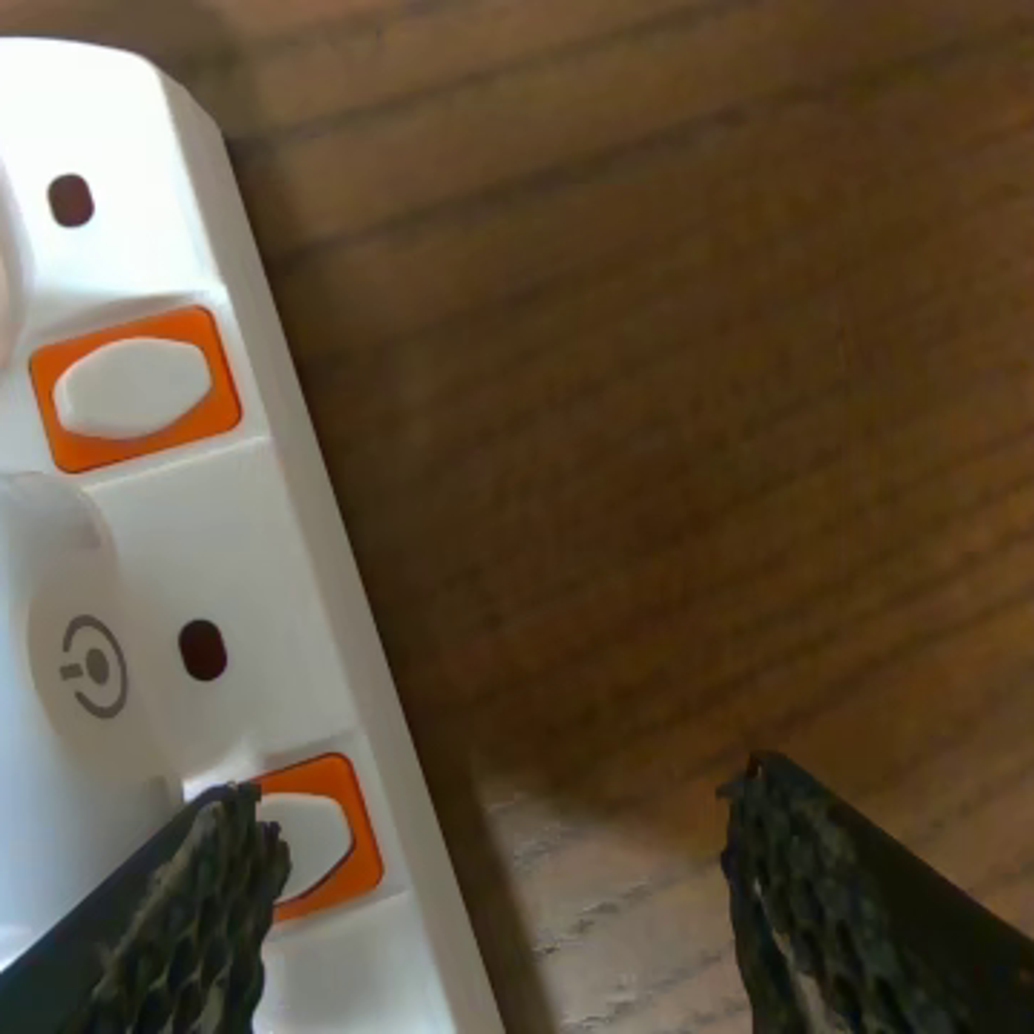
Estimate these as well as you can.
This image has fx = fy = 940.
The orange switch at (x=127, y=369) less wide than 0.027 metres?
yes
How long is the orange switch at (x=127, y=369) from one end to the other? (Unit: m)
0.022 metres
